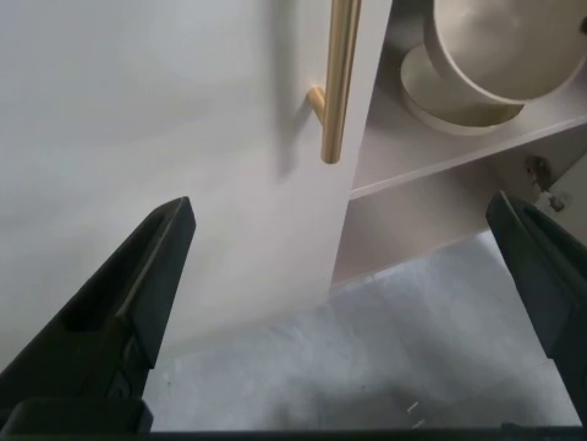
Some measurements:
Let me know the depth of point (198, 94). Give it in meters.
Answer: Estimated at 0.192 m.
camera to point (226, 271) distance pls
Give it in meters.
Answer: Maybe 0.378 m.
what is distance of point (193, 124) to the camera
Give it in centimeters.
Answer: Estimated at 20.8 cm.
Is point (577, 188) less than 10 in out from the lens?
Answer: nope
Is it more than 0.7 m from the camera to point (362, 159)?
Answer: nope
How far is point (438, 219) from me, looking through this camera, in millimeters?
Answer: Its depth is about 688 mm.
